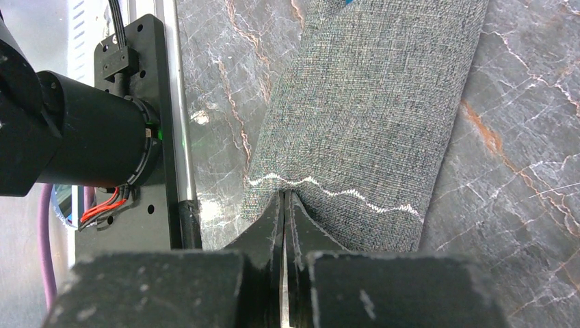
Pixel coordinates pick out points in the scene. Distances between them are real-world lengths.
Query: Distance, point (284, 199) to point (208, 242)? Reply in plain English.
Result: ~78 millimetres
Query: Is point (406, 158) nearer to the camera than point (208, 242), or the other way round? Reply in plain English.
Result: It looks like point (406, 158) is nearer.
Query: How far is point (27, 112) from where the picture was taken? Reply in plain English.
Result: About 126 millimetres from the camera.
